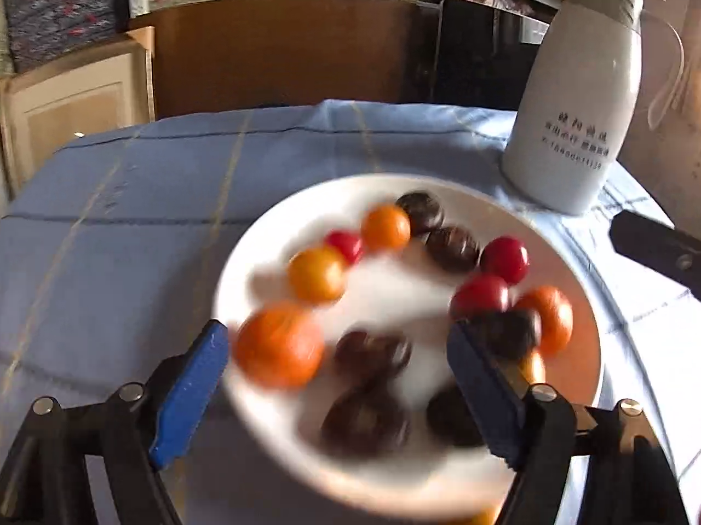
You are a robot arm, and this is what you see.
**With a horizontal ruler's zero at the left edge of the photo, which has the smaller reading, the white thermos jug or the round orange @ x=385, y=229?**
the round orange

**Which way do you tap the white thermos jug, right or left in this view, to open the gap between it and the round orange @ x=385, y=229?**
right

